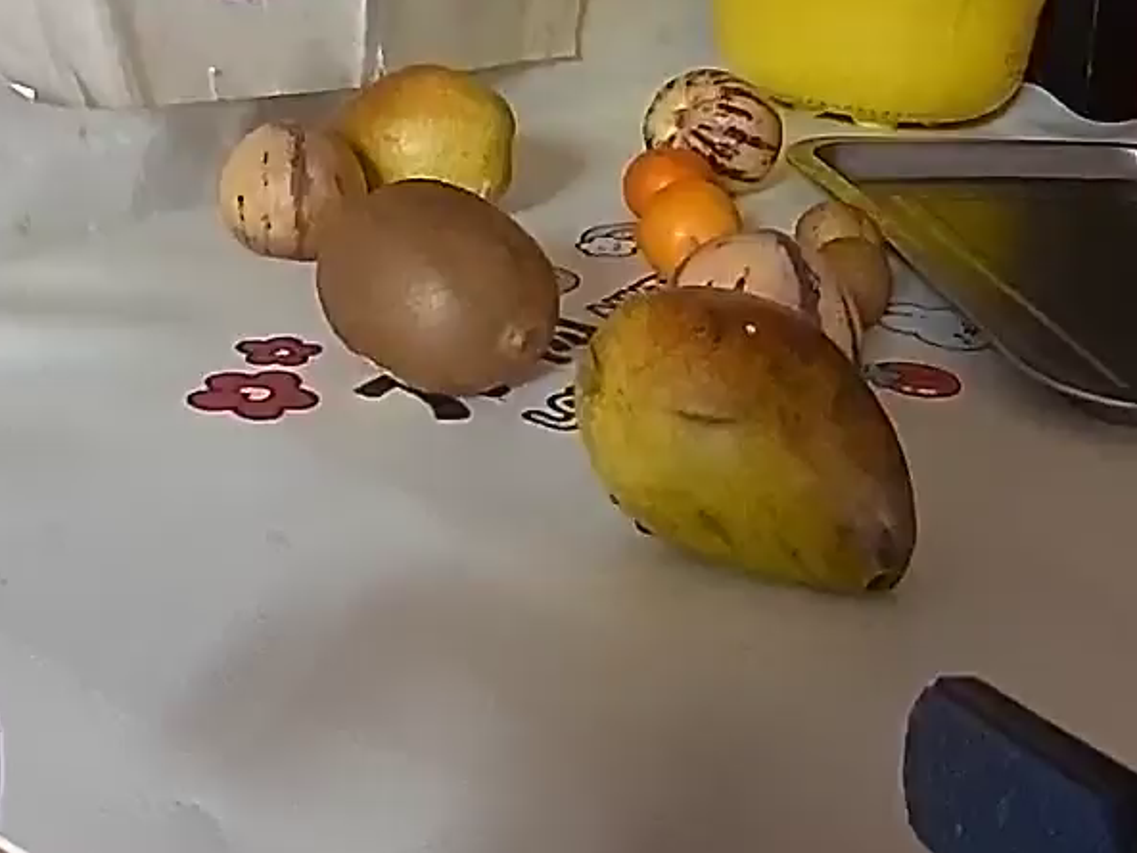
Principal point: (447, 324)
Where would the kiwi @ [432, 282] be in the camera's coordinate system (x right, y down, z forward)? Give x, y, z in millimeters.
(-4, -15, 344)
